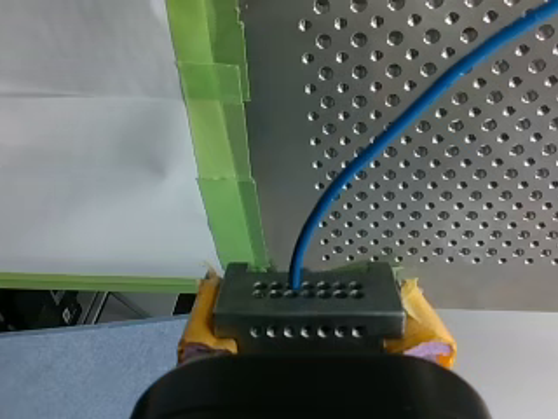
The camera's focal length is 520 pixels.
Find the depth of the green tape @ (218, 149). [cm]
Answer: 37.1 centimeters
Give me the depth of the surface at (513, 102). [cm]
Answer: 31.6 centimeters
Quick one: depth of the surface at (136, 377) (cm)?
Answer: 53.0 centimeters
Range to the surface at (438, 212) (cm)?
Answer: 38.5 centimeters
